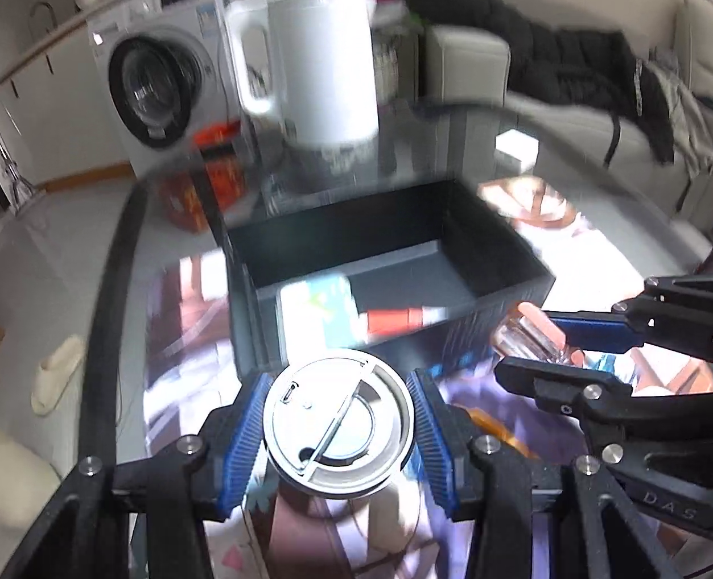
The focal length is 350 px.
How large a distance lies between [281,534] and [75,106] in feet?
6.151

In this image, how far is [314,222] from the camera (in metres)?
0.232

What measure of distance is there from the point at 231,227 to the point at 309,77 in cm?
28.1

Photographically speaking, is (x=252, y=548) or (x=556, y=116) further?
(x=556, y=116)

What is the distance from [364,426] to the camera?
117mm

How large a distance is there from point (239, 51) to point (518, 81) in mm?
822

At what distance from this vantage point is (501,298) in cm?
16.8

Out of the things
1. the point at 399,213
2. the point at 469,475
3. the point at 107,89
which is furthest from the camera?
the point at 107,89

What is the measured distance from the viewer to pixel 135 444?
185 millimetres

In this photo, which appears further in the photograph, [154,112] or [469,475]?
[154,112]

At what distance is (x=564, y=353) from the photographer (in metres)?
0.151

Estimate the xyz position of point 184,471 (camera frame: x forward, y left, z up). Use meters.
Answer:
(0.064, 0.038, -0.041)

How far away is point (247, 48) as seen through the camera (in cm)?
87.6

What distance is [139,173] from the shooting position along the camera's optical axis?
1.252m

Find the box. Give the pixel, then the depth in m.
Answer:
(489, 272), 0.226 m

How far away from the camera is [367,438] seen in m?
0.115

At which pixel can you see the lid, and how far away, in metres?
(336, 423), 0.114 metres

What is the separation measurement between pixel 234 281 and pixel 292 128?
1.073 feet

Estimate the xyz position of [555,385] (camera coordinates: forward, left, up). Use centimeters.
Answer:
(12.4, -8.3, -4.0)
